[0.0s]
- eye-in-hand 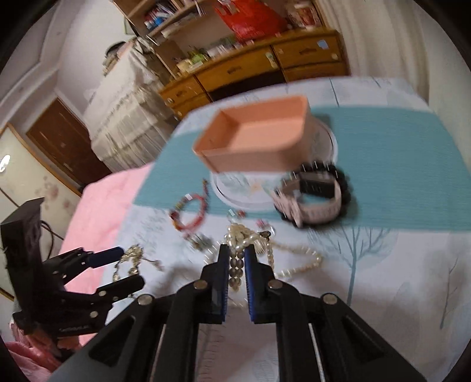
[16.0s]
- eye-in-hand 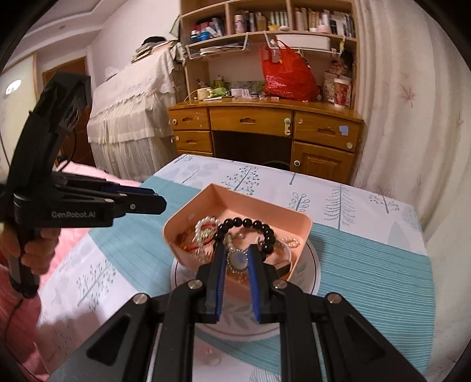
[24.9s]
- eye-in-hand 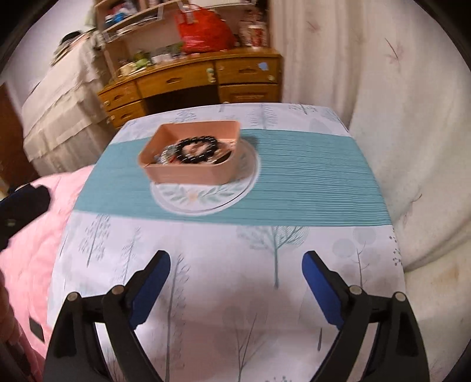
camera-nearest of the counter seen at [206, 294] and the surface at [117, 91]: the counter seen at [206, 294]
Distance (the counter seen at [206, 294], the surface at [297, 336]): 12 centimeters
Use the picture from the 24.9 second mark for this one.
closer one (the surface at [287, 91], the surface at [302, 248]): the surface at [302, 248]
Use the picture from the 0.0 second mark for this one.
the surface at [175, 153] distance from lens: 41 centimeters
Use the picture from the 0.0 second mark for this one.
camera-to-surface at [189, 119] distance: 51 centimeters
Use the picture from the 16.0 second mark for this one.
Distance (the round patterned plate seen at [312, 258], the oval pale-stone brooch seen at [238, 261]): 15 centimeters
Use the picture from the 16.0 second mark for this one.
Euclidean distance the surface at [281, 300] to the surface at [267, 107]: 90 centimeters
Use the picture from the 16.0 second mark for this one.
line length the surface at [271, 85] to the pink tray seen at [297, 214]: 93 centimeters
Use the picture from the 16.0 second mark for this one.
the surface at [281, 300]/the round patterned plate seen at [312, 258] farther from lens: the round patterned plate seen at [312, 258]
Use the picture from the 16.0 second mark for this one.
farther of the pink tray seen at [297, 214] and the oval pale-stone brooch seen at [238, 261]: the pink tray
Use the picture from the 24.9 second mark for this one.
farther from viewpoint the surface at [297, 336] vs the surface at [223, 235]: the surface at [223, 235]
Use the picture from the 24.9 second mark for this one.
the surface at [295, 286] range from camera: 19 centimeters
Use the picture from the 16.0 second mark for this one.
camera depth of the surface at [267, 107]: 80 centimeters
